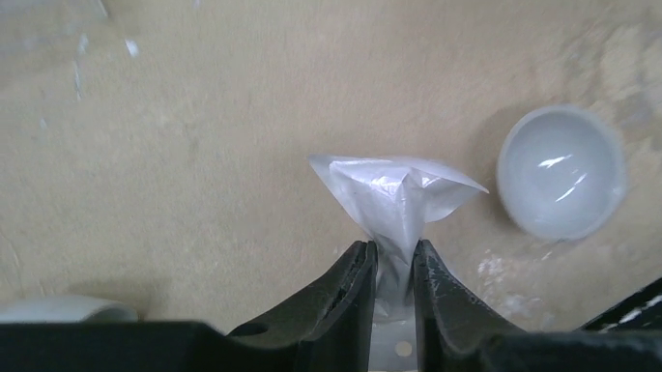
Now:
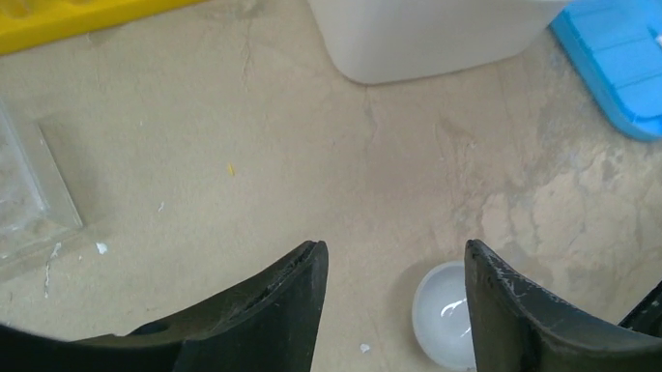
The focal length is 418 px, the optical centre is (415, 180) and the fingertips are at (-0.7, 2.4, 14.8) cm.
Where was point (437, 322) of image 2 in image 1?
[527, 180]
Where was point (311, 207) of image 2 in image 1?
[379, 20]
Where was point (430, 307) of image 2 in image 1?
[521, 161]
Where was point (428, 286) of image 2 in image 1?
[521, 135]
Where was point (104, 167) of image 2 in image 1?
out of view
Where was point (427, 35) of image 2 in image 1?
out of view
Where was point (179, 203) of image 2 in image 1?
[217, 0]
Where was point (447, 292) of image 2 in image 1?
[545, 145]
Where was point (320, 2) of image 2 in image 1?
out of view
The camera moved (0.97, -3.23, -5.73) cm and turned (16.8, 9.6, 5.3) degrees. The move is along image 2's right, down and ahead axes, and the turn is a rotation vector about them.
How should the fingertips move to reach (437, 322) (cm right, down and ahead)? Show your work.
Same point in image 1: (527, 180)
Lens distortion: small
Without the rotation = (527, 180) rotated by (-16.8, -9.6, -5.3) degrees = (462, 297)
Parallax in x = 462 - 437 = 25 px
Pixels from centre = 462 - 415 = 47 px
Depth = (focal length · move right - pixels from centre · move ahead) / parallax = (418 · 0.97 - 47 · (-5.73)) / 25 = (405.46 - (-269.31)) / 25 = 674.77 / 25 = 27.0 cm
Right of the camera = (x - centre x) · depth / focal length = (437 - 415) · 27.0 / 418 = 1.4 cm
Down from the camera = (y - centre y) · depth / focal length = (322 - 180) · 27.0 / 418 = 9.2 cm
From the fingertips = (right, down, depth) - fingertips = (1.4, 9.2, 27.0) - (-0.7, 2.4, 14.8) = (2.1, 6.8, 12.2) cm
Between the fingers? no
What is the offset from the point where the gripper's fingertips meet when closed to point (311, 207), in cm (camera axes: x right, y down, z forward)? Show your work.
Same point in image 1: (379, 20)
Lens distortion: small
Without the rotation = (379, 20) rotated by (-16.8, -9.6, -5.3) degrees = (302, 154)
Parallax in y = 154 - 207 = -53 px
Pixels from centre = 154 - 180 = -26 px
Depth = (focal length · move down - pixels from centre · move ahead) / parallax = (418 · (-3.23) - (-26) · (-5.73)) / (-53) = (-1350.14 - 148.98) / (-53) = -1499.12 / (-53) = 28.3 cm
Right of the camera = (x - centre x) · depth / focal length = (311 - 415) · 28.3 / 418 = -7.0 cm
Down from the camera = (y - centre y) · depth / focal length = (207 - 180) · 28.3 / 418 = 1.8 cm
From the fingertips = (right, down, depth) - fingertips = (-7.0, 1.8, 28.3) - (-0.7, 2.4, 14.8) = (-6.3, -0.6, 13.5) cm
Between the fingers? no
